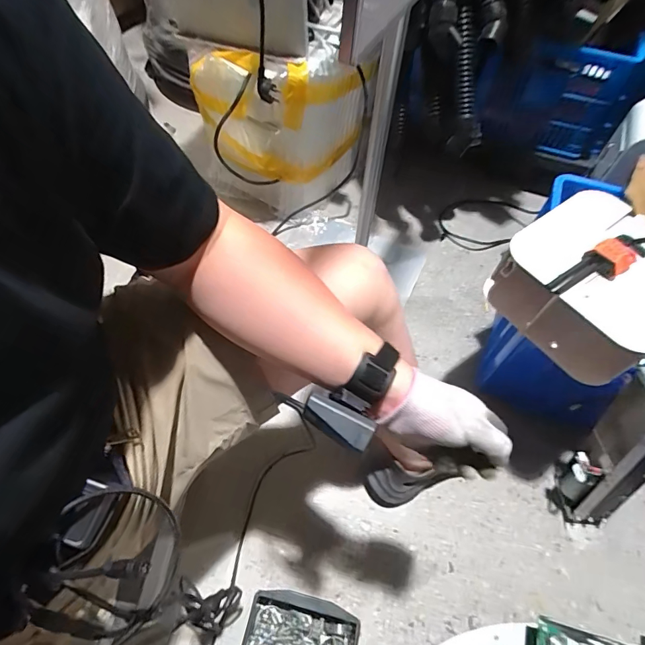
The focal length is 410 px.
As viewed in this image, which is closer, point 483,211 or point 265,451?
point 265,451

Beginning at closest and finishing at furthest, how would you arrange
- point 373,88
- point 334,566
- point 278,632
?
1. point 278,632
2. point 334,566
3. point 373,88

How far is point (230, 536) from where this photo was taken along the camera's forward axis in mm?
769

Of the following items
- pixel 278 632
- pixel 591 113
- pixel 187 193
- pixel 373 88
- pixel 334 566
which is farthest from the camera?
pixel 591 113

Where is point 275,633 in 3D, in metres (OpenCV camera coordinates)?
(-0.076, 0.501, 0.667)

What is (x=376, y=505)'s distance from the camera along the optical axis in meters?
0.811

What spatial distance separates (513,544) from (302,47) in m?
1.071

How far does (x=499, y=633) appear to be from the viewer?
0.541m

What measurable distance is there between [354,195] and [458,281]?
0.429 metres

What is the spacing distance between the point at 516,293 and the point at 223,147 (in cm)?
77.0

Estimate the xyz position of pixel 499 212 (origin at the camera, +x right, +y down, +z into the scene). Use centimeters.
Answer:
(53.3, -33.2, 124.9)

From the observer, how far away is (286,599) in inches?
26.29

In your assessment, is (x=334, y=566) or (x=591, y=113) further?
(x=591, y=113)

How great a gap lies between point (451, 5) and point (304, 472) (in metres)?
0.917

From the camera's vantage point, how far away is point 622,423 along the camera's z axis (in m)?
0.715

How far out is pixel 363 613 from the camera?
718 millimetres

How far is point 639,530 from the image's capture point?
0.794 m

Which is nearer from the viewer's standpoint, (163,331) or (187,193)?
(187,193)

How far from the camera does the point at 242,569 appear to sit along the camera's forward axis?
2.440 ft

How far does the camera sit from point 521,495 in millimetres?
828

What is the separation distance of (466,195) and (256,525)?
1.067 metres

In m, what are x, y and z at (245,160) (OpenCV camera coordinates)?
(-0.194, -0.407, 1.044)

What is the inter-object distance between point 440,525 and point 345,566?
7.70 inches
